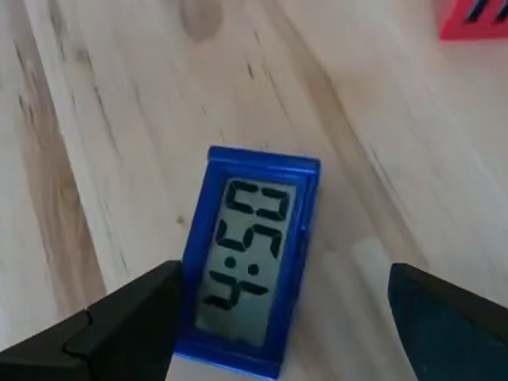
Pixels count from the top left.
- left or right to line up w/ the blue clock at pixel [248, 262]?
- Left.
